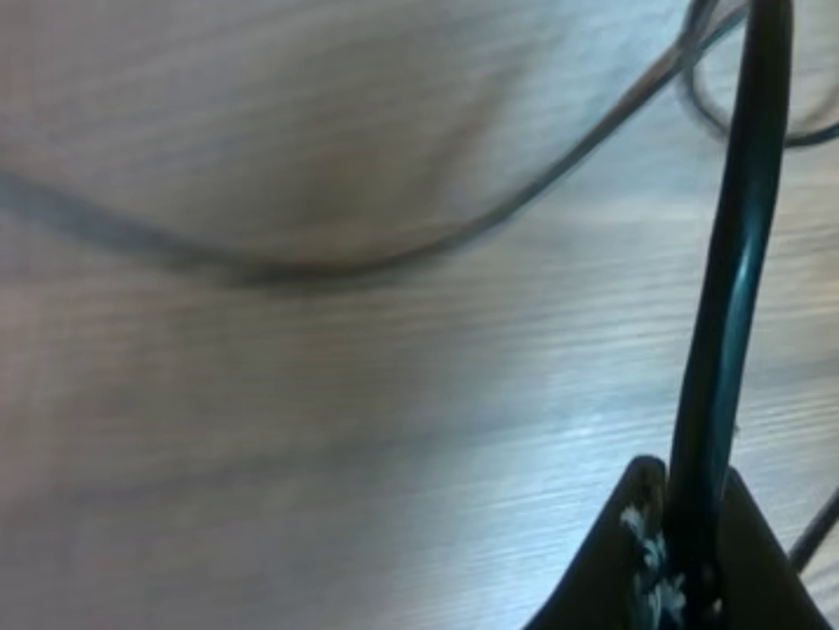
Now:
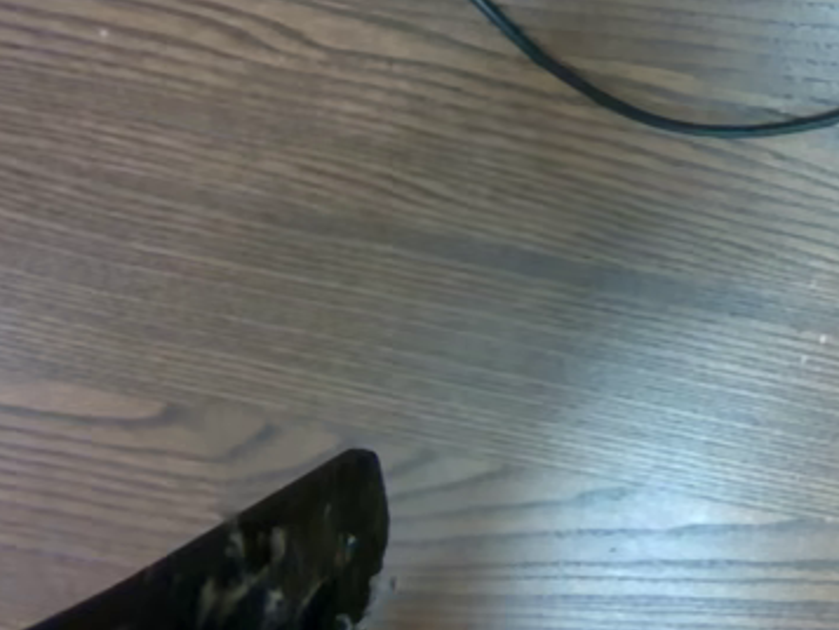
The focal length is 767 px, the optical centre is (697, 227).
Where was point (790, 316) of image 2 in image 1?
[552, 409]
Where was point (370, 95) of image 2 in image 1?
[13, 356]
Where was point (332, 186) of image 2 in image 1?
[8, 465]
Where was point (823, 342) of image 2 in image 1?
[594, 421]
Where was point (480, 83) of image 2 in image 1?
[135, 303]
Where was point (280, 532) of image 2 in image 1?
on the gripper
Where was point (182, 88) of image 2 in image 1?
out of view
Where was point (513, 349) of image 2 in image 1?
[283, 549]
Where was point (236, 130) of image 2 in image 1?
out of view
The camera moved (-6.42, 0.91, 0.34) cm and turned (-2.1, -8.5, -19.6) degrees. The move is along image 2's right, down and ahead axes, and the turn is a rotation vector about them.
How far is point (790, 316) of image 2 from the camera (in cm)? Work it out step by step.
In image 1: (552, 409)
Lens distortion: small
Corrected for the turn = (552, 409) rotated by (2.1, 8.5, 19.6) degrees = (620, 338)
Disparity in x = 620 − 790 = -170 px
Pixels from centre = 620 − 697 = -77 px
Depth = (focal length × move right − pixels from centre × move ahead) ÷ disparity = (767 × (-6.42) − (-77) × 0.34) ÷ (-170) = (-4924.14 − (-26.18)) ÷ (-170) = -4897.96 ÷ (-170) = 28.8 cm
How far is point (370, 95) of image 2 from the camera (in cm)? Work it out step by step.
In image 1: (13, 356)
Lens distortion: too large to triangulate
Depth by eye ≈ 26.4 cm
